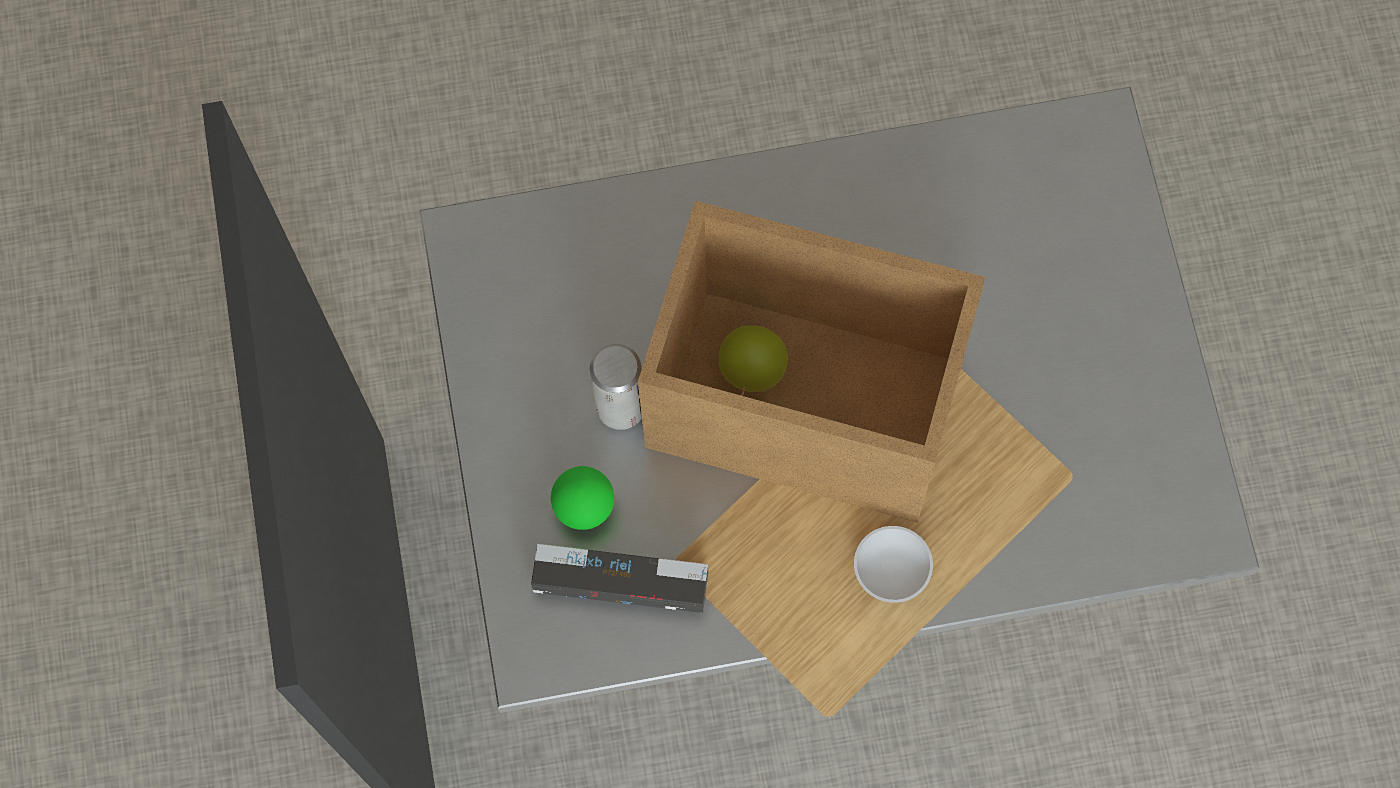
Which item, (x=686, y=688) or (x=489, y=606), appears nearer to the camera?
(x=489, y=606)

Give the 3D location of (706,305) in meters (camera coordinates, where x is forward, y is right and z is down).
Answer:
(2.522, 0.007, -0.096)

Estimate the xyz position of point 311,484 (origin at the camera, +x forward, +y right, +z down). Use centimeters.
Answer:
(242.3, -40.7, 9.5)

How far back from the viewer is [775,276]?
241.9 cm

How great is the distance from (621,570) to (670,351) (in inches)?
9.31

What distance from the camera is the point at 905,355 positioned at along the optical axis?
250.1 cm

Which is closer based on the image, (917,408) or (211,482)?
(917,408)

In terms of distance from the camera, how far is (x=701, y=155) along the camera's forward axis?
3458 mm

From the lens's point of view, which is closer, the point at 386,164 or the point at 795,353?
the point at 795,353

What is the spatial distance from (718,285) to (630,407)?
0.178m

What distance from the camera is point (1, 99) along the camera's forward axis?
350.1 centimetres

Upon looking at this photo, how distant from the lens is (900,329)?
2459 mm

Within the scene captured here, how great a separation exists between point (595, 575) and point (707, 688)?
0.850 metres

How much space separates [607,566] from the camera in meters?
2.394

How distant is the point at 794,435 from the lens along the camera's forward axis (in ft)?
7.491

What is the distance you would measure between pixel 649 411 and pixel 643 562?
164 millimetres

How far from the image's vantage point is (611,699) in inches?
126.02

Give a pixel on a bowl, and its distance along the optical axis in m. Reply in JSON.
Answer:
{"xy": [893, 564], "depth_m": 2.427}

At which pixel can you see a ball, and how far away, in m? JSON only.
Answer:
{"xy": [582, 497], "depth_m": 2.391}
